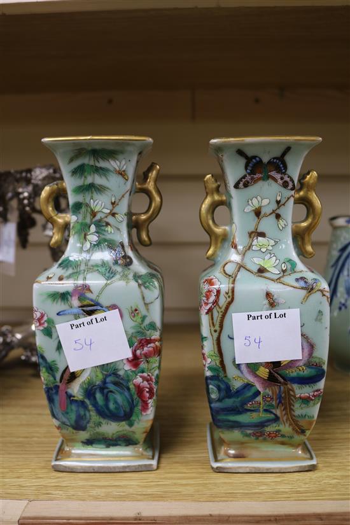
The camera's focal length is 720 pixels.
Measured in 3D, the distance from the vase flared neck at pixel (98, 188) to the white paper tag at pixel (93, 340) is 11.5 cm.
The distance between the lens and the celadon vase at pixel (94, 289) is 53.2 cm.
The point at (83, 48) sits 64.5 cm from the camera.
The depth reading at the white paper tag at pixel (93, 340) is 53.9 cm.
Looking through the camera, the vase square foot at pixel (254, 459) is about 55.6 cm away.
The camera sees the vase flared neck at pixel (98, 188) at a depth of 54.4 cm.
